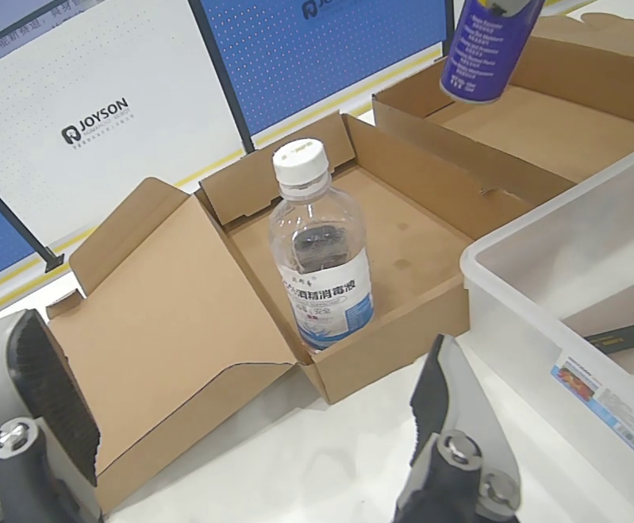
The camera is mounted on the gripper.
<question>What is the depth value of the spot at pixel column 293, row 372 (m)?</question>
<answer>Around 0.333 meters</answer>
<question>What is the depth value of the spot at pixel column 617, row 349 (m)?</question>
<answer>Around 0.292 meters</answer>
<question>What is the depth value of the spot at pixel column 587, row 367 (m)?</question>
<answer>Around 0.201 meters</answer>
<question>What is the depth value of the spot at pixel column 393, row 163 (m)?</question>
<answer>Around 0.474 meters</answer>
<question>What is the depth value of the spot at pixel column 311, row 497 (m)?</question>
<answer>Around 0.255 meters</answer>
